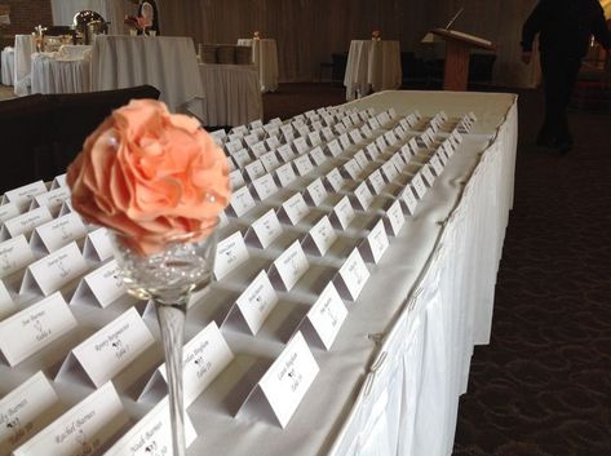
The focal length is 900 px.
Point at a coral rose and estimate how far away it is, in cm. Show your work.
Position in the image: (150, 176)
Edge pixels: (75, 159), (229, 195)
Size in pixels = sqrt((229 - 75)**2 + (195 - 159)**2) = 158 px
True size ~ 10.9 cm
Depth = focal length * true size / size in pixels = 900 * 10.9 / 158 = 62.1 cm
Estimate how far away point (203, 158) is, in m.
0.623
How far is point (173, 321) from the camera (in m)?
0.658
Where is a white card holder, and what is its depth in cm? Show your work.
Position in the image: (283, 384)
Edge pixels: (260, 416), (308, 348)
Size in pixels = sqrt((308 - 260)**2 + (416 - 348)**2) = 83 px
True size ~ 7.0 cm
Depth = focal length * true size / size in pixels = 900 * 7.0 / 83 = 75.9 cm
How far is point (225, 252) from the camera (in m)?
0.915
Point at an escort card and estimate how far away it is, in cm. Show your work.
Position in the image: (110, 349)
Edge pixels: (57, 376), (145, 324)
Size in pixels = sqrt((145 - 57)**2 + (376 - 324)**2) = 102 px
True size ~ 8.8 cm
Depth = focal length * true size / size in pixels = 900 * 8.8 / 102 = 77.6 cm
